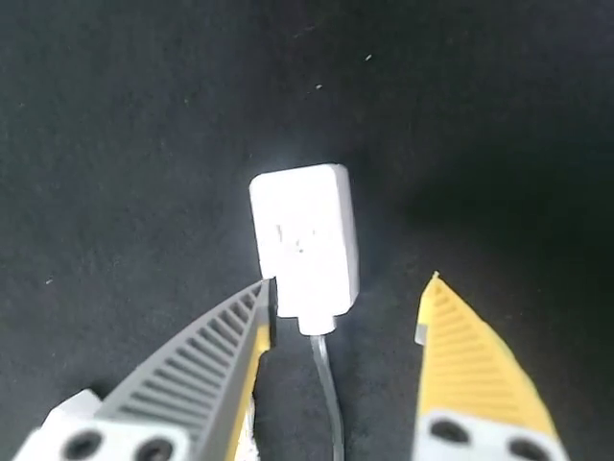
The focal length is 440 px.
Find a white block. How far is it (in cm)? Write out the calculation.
Position in the image: (305, 235)
Edge pixels: (297, 168), (318, 334)
Span in the image = √((318 − 297)² + (334 − 168)²) = 167 px
Physical span ≈ 5.9 cm
Distance = focal length × physical span ÷ span in the image = 440 × 5.9 ÷ 167 = 15.5 cm
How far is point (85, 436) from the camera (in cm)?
7.2
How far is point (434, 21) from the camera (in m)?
0.143
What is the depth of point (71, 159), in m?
0.199
